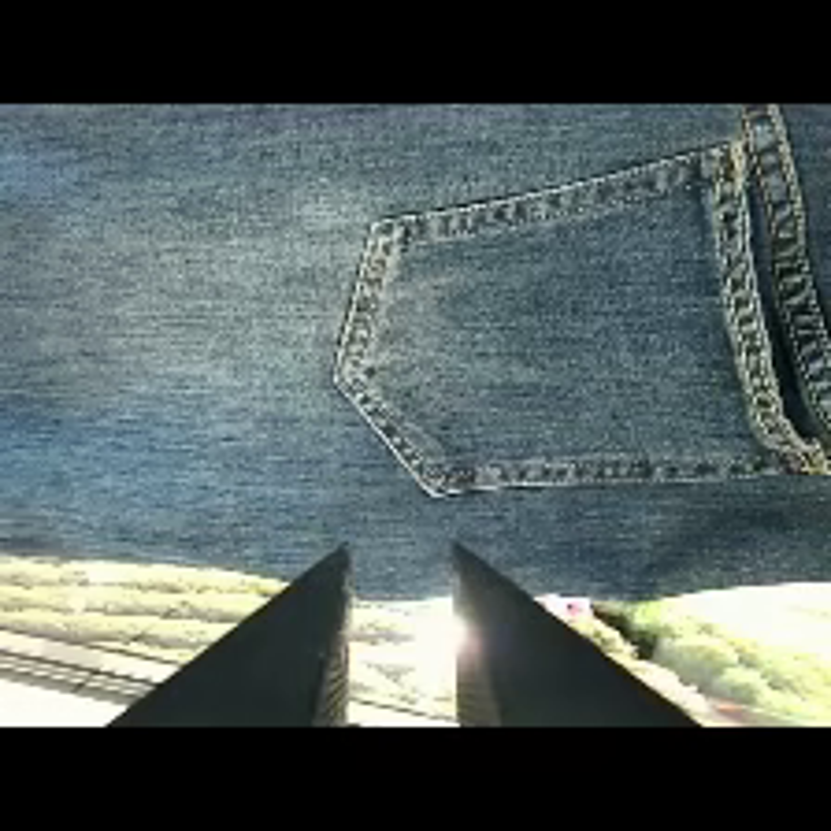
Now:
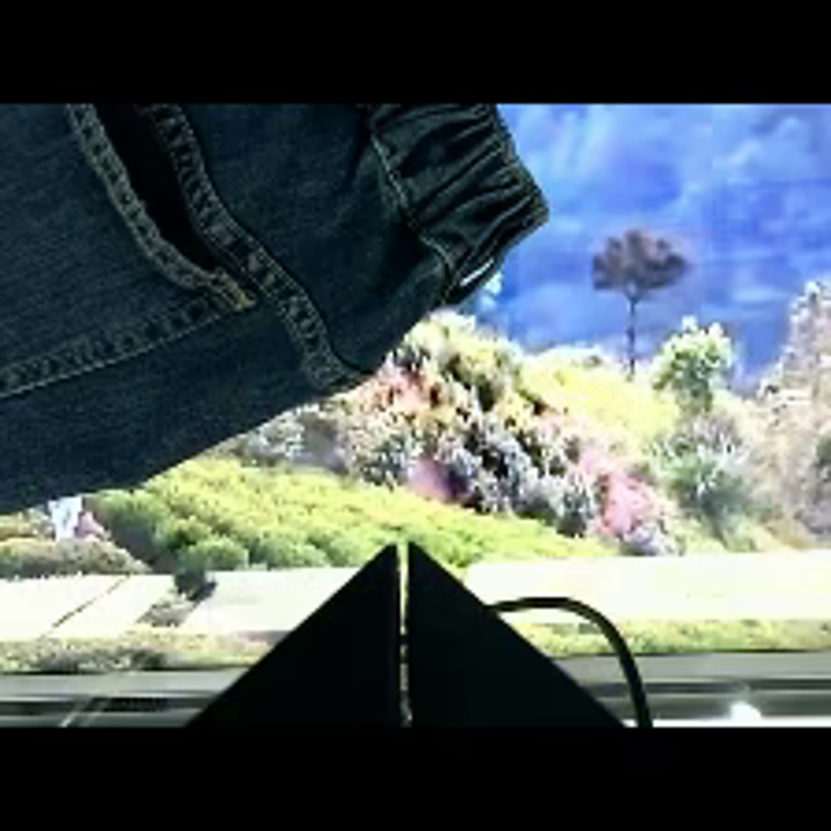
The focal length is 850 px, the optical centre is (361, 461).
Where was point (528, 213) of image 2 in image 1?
out of view
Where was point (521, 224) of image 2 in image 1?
out of view
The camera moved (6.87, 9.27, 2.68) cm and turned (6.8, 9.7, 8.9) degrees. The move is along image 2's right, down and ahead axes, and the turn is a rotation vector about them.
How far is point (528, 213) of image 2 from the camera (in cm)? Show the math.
Match in image 1: out of view, so can't triangulate
Depth ~ 28.4 cm
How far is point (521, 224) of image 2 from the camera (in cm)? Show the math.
Match in image 1: out of view, so can't triangulate
Depth ~ 28.6 cm
